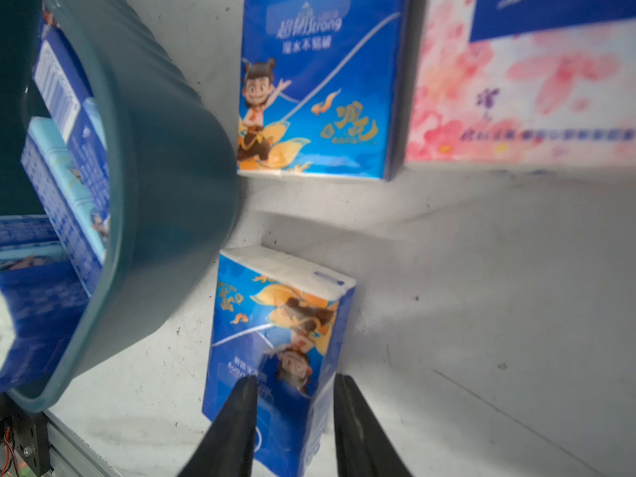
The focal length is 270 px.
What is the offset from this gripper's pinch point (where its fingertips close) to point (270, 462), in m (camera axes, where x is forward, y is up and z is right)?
(0.002, -0.026, -0.009)

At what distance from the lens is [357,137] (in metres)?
0.076

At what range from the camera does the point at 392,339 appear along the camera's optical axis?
107mm

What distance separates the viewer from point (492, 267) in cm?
9.2

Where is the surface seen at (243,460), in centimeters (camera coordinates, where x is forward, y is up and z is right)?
(7.1, -5.6, -2.1)

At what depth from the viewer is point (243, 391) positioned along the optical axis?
0.081 m

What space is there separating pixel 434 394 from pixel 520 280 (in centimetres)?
4.8

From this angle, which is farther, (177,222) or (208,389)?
(208,389)

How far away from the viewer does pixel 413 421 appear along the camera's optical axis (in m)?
0.107

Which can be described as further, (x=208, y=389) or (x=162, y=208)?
(x=208, y=389)

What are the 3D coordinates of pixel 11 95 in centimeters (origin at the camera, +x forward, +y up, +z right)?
(18.6, 10.4, -24.0)

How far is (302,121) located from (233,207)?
0.052 metres

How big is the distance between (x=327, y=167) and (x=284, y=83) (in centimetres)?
2.8

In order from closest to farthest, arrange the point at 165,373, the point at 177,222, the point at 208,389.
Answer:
the point at 177,222, the point at 208,389, the point at 165,373

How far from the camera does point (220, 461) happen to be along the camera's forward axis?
0.058 m

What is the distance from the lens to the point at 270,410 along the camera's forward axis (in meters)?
0.094

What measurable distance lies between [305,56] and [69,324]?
120mm

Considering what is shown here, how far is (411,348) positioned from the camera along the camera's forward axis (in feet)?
0.343

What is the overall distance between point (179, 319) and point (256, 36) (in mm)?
146

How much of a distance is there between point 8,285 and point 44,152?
50 mm

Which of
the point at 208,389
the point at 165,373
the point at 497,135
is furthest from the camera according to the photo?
the point at 165,373

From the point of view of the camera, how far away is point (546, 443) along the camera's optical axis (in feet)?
0.301

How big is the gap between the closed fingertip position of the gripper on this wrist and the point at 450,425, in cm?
5.8

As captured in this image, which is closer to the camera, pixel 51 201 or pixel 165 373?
pixel 51 201

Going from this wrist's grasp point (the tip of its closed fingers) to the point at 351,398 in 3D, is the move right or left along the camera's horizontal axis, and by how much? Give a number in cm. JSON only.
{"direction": "right", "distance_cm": 1.8}

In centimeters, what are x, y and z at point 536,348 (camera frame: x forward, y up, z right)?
(9.0, -3.2, 6.7)

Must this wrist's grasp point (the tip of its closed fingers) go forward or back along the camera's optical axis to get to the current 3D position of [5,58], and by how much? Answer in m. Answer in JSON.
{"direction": "forward", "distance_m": 0.079}
